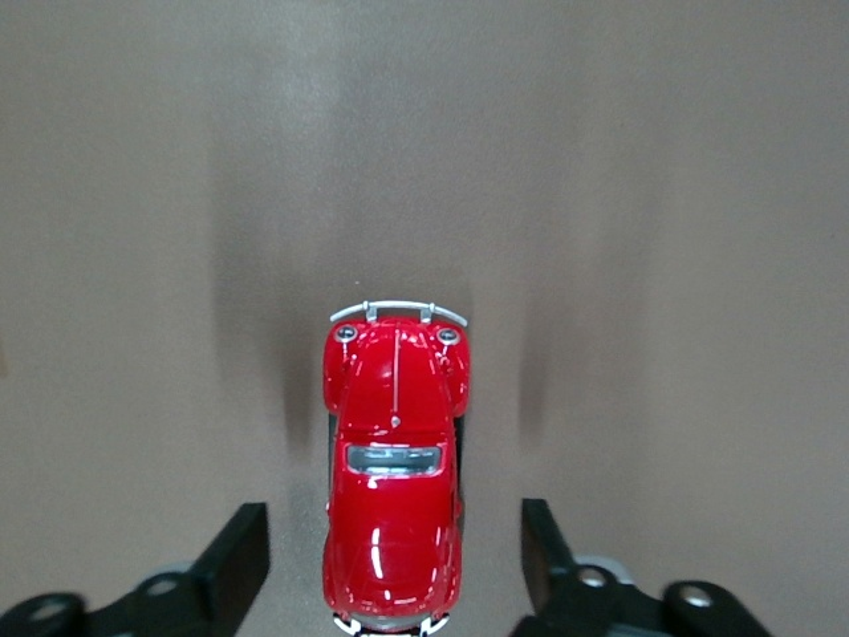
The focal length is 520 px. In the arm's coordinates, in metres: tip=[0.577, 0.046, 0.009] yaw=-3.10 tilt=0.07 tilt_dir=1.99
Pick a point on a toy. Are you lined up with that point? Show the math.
Toy: at (395, 450)
Going straight down, the gripper lands at: (396, 518)
Gap right in the image ≈ 0.001 m
Gap up in the image ≈ 0.029 m
Image right, in the arm's axes = (cos(yaw), sin(yaw)) = (cos(-3.10), sin(-3.10)) = (-0.999, -0.042)
Image up, in the arm's axes = (-sin(yaw), cos(yaw)) = (0.042, -0.999)
Move = gap right × image right + gap up × image up = 0.001 × (-0.999, -0.042) + 0.029 × (0.042, -0.999) = (0.000, -0.029) m
New position = tip + move = (0.577, 0.046) + (0.000, -0.029) = (0.577, 0.017) m
Length of the move = √(0.000² + (-0.029)²) = 0.029 m
Lined up (within 0.02 m)? 0.029 ≥ 0.02, so no
